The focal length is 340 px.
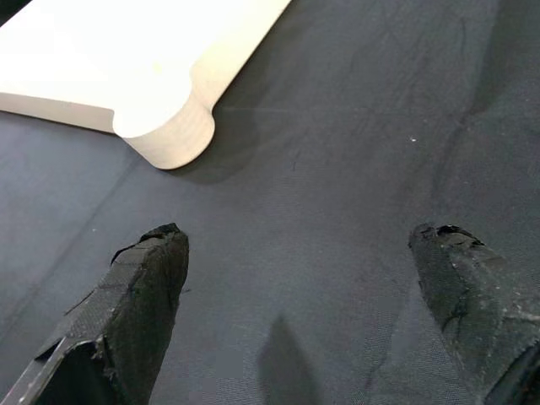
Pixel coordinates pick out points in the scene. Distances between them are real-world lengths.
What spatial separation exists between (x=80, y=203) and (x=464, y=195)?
25.1cm

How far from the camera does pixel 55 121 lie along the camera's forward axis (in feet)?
1.184

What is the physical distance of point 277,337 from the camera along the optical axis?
0.481 feet

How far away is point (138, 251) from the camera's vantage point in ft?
0.272

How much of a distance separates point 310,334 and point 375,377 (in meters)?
0.029

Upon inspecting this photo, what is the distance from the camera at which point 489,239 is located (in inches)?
5.36

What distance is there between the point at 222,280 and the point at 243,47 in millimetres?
180

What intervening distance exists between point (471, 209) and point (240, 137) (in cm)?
14.2

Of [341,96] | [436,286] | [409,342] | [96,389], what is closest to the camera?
[96,389]

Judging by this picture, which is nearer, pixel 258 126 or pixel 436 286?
pixel 436 286

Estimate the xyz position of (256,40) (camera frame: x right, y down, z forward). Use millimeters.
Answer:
(-11, -126, 271)

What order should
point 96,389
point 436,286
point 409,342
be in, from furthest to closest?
1. point 409,342
2. point 436,286
3. point 96,389

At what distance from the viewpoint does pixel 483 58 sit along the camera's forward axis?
0.619 feet

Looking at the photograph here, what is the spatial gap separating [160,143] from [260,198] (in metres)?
0.072

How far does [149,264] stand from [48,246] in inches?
8.22

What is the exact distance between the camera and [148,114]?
0.218m

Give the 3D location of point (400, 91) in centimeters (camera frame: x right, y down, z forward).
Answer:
(7.5, -6.3, 19.8)

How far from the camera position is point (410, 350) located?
12.5cm

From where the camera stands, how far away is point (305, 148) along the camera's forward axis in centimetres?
20.1

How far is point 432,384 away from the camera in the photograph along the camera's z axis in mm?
118

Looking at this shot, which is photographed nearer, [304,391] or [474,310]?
[474,310]

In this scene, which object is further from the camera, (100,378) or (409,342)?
(409,342)

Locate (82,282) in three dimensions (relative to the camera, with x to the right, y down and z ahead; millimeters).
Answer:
(-115, 50, 209)
